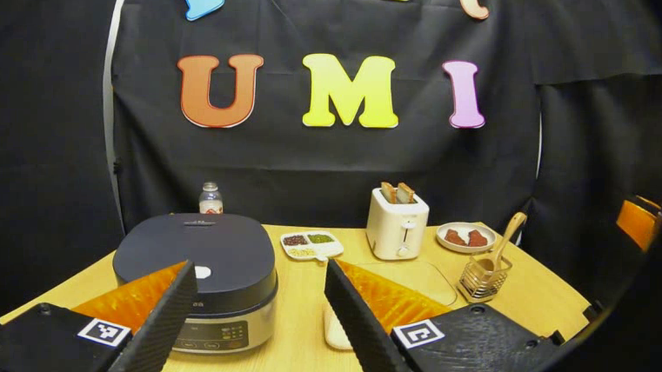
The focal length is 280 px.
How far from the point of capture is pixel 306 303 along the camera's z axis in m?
0.462

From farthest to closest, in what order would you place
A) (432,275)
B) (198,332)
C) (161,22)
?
(161,22), (432,275), (198,332)

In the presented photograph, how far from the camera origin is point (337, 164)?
3.000 ft

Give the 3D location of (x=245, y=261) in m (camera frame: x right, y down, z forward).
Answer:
(-0.093, 0.101, 0.299)

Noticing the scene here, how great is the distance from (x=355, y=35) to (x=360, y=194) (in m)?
0.617

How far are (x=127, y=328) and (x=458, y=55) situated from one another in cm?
113.6

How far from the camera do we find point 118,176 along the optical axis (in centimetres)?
80.3

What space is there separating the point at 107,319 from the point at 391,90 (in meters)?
0.969

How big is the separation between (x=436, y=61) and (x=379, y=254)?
2.517ft

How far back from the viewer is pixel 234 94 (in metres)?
0.808

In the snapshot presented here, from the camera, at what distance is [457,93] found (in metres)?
0.880

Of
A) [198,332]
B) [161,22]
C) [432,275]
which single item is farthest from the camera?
[161,22]

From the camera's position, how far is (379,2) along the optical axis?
2.585ft

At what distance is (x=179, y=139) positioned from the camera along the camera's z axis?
80.4cm

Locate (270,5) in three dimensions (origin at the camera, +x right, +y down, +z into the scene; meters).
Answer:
(-0.180, -0.699, 0.749)

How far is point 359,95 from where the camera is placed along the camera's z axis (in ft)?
2.872

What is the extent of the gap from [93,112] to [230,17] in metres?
0.619

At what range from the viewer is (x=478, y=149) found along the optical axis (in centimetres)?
90.6

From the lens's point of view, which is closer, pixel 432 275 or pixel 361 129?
pixel 432 275

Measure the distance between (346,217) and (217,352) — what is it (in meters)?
0.729

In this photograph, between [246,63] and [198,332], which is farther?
[246,63]

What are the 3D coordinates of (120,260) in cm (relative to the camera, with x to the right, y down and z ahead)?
(-22.5, 10.7, 23.5)

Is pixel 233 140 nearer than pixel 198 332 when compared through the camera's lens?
No
